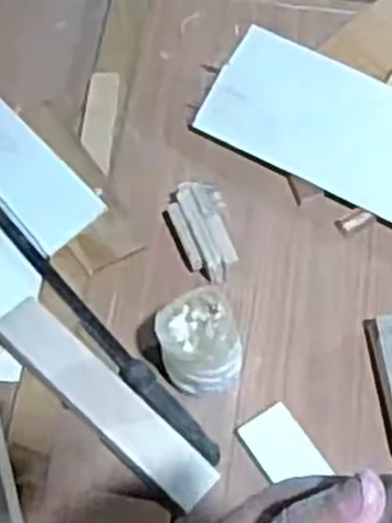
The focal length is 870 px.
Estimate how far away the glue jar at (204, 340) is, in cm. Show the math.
Edges: (199, 286), (199, 394)
Real size ≈ 8.7 cm
Size in the image = 394 − 286 = 108 px
Distance from the camera = focal length × real size / size in the image = 870 × 8.7 / 108 = 70.1 cm
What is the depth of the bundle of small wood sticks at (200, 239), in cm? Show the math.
Edges: (181, 182), (223, 281)
Real size ≈ 9.6 cm
Size in the image = √((223 − 181)² + (281 − 182)²) = 108 px
Distance from the camera = focal length × real size / size in the image = 870 × 9.6 / 108 = 77.3 cm
